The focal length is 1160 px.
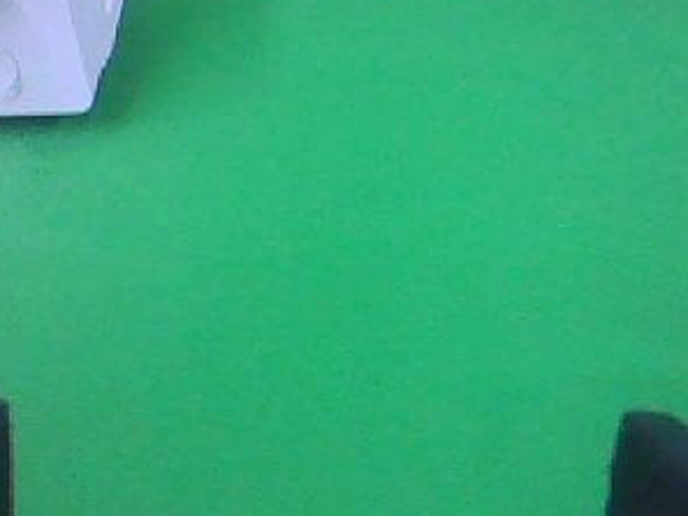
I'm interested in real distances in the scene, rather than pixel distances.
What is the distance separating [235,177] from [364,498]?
0.538 ft

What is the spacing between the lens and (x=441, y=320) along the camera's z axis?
17.83 inches

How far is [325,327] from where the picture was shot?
0.452m

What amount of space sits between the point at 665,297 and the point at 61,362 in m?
0.236

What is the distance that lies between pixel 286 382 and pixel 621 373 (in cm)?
12.5

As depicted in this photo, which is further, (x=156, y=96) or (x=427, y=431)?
(x=156, y=96)

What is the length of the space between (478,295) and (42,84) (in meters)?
0.211

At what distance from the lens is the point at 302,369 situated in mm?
442

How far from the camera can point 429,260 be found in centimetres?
47.2

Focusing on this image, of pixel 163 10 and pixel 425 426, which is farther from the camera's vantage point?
pixel 163 10

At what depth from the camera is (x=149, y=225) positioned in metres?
0.490

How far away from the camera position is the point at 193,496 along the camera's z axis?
1.344ft

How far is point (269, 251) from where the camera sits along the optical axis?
478mm

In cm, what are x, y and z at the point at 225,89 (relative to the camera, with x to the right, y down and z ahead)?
(-5.6, -8.0, 54.3)

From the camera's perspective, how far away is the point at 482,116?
52.4 cm

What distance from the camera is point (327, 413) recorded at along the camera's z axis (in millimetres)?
429

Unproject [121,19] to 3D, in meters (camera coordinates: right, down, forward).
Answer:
(-0.113, -0.121, 0.579)

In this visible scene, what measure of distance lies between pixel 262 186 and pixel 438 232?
0.264 feet

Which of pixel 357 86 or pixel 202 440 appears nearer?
pixel 202 440

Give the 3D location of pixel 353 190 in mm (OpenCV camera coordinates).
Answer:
(4, -29, 498)

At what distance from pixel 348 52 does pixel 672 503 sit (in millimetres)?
466
